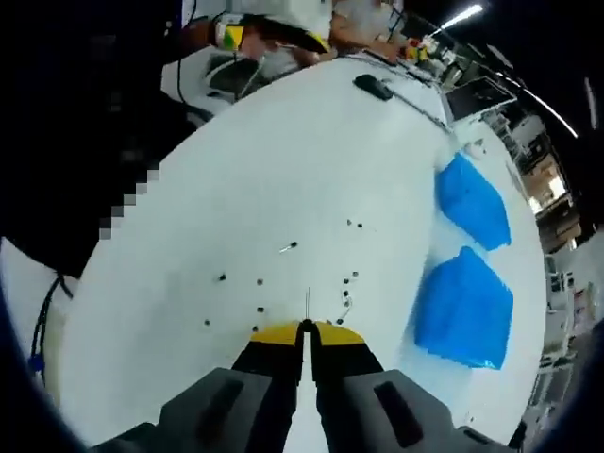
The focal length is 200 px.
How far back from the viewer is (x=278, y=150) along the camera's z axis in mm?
234

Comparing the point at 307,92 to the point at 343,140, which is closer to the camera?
the point at 343,140

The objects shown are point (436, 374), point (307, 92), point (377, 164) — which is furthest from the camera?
point (307, 92)

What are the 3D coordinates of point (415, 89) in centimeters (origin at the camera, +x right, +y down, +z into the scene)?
(36.6, -46.7, 47.4)

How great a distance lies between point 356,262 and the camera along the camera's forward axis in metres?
0.194

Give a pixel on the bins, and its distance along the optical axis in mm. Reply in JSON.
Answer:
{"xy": [462, 307], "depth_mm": 143}

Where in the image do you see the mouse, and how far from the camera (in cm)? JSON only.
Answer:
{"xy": [374, 86], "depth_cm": 35.1}

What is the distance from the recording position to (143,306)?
5.15 inches

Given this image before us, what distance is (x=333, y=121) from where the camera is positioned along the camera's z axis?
284 millimetres

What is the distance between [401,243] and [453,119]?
1.514 ft

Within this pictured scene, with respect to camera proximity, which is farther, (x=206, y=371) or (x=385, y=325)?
(x=385, y=325)

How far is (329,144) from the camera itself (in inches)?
10.11

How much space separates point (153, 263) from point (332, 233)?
186mm

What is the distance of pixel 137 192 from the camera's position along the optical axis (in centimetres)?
17.2

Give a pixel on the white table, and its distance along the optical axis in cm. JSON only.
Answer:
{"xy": [236, 170], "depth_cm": 21.0}

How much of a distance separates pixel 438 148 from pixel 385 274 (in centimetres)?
33.5

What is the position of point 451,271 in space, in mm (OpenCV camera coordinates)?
(160, 48, 174)

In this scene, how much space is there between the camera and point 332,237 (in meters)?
0.200

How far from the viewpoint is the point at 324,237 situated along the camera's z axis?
19.9 centimetres

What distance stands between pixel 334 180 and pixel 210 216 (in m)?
0.145
